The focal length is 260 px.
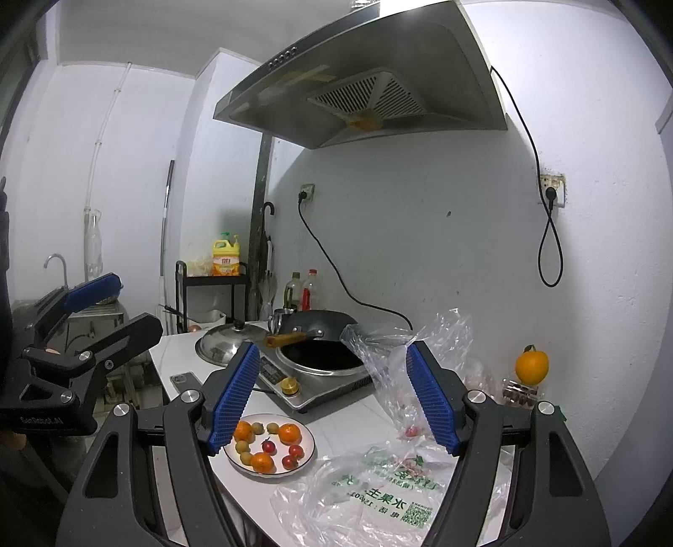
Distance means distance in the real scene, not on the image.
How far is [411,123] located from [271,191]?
867mm

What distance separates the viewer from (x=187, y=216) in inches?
46.81

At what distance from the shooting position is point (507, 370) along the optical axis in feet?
2.00

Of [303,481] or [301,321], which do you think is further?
[301,321]

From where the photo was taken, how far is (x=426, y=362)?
0.10 meters

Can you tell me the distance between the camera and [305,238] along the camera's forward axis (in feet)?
3.92

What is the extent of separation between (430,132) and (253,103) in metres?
0.61

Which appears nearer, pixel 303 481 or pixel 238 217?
pixel 303 481

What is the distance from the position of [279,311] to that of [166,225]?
40.33 inches

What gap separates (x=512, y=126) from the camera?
564 mm

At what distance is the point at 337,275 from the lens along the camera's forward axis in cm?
106.0

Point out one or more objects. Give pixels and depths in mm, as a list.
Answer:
- plate (309, 452): 401 mm

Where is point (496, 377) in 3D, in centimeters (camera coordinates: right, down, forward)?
(49.6, 30.9, 63.1)

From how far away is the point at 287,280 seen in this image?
1.28 metres

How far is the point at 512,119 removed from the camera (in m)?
0.56

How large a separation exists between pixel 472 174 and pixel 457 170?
5.3cm

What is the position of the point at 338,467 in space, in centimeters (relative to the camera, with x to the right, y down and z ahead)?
(1.0, 35.2, 38.1)

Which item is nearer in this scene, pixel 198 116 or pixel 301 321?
pixel 301 321
